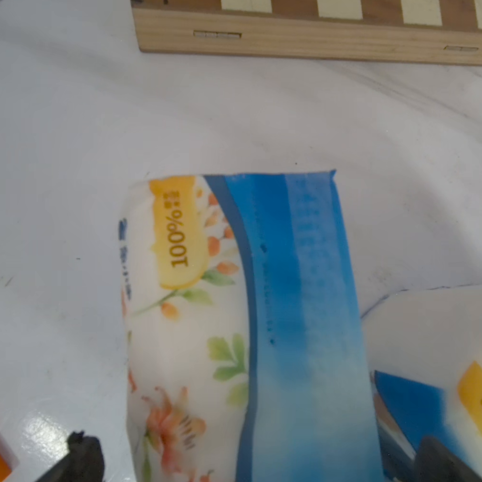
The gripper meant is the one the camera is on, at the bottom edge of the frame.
- Break down the path from the hand to the wooden chessboard at <467, 30> into its three gripper-frame parts.
- That's 4.8 in right, 4.8 in up and 6.6 in forward.
